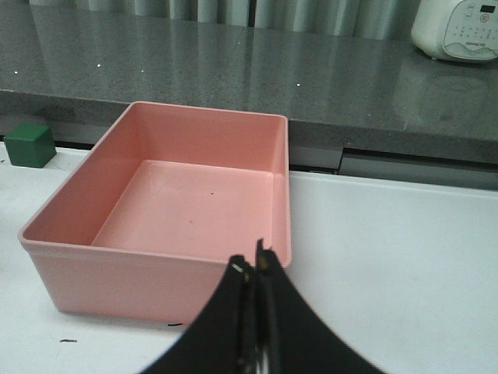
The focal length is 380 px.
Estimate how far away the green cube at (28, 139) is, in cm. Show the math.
Real size ≈ 7.1 cm
Endpoints: (24, 123), (35, 166)
Size in pixels = √((35 − 24)² + (166 − 123)²) = 44 px
Depth = focal length × real size ÷ size in pixels = 380 × 7.1 ÷ 44 = 61.3 cm
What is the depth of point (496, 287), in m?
0.460
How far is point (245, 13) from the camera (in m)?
1.117
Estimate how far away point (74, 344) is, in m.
0.363
